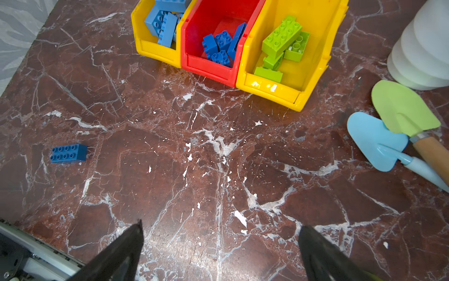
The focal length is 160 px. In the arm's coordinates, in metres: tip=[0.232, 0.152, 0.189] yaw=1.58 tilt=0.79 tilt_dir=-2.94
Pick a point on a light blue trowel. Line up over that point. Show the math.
Light blue trowel: at (374, 141)
Where the gripper would land: (237, 207)
Offset right in the picture ≈ 0.219 m
Offset up in the picture ≈ 0.092 m
Picture right, in the arm's axes = (cos(yaw), sin(yaw)) = (cos(1.58), sin(1.58)) = (-0.009, 1.000)
Picture up, in the arm's axes = (-sin(yaw), cos(yaw)) = (-1.000, -0.009)
Move = offset right × picture right + offset up × picture up = 0.219 × (-0.009, 1.000) + 0.092 × (-1.000, -0.009) = (-0.094, 0.218) m
Goal = tip + move = (0.232, 0.152) + (-0.094, 0.218) = (0.138, 0.370) m
Distance to move = √((-0.094)² + 0.218²) = 0.237 m
Already lined up (within 0.02 m)? 0.237 ≥ 0.02, so no
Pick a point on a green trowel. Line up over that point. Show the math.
Green trowel: at (403, 109)
Where the gripper would land: (237, 207)
Offset right in the picture ≈ 0.273 m
Offset up in the picture ≈ 0.138 m
Picture right, in the arm's axes = (cos(yaw), sin(yaw)) = (cos(1.58), sin(1.58)) = (-0.009, 1.000)
Picture up, in the arm's axes = (-sin(yaw), cos(yaw)) = (-1.000, -0.009)
Move = offset right × picture right + offset up × picture up = 0.273 × (-0.009, 1.000) + 0.138 × (-1.000, -0.009) = (-0.140, 0.272) m
Goal = tip + move = (0.232, 0.152) + (-0.140, 0.272) = (0.092, 0.424) m
Distance to move = √((-0.140)² + 0.272²) = 0.306 m
Already lined up (within 0.02 m)? 0.306 ≥ 0.02, so no
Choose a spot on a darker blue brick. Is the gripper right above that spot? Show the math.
Darker blue brick: at (68, 152)
Where the gripper would land: (237, 207)
Offset right in the picture ≈ -0.345 m
Offset up in the picture ≈ 0.100 m
Picture right, in the arm's axes = (cos(yaw), sin(yaw)) = (cos(1.58), sin(1.58)) = (-0.009, 1.000)
Picture up, in the arm's axes = (-sin(yaw), cos(yaw)) = (-1.000, -0.009)
Move = offset right × picture right + offset up × picture up = -0.345 × (-0.009, 1.000) + 0.100 × (-1.000, -0.009) = (-0.097, -0.346) m
Goal = tip + move = (0.232, 0.152) + (-0.097, -0.346) = (0.135, -0.194) m
Distance to move = √((-0.097)² + (-0.346)²) = 0.359 m
Lined up (within 0.02 m)? 0.359 ≥ 0.02, so no
